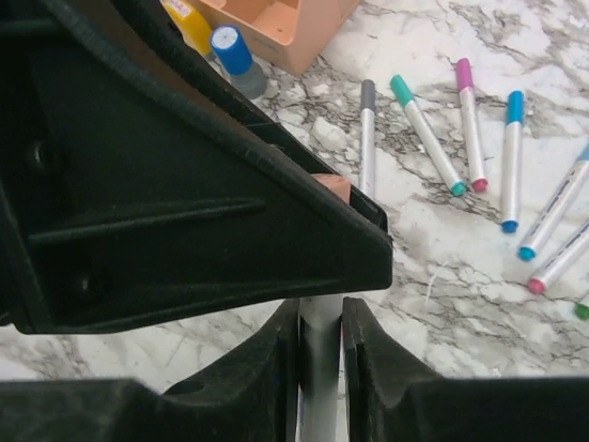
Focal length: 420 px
From the camera's view, would pushing the teal cap at (399, 88) on its left side make it slide toward the blue-topped bottle at (247, 77)? Answer: no
Counting pixel columns from the left edge, does the teal cap at (399, 88) come after the middle column? Answer: yes
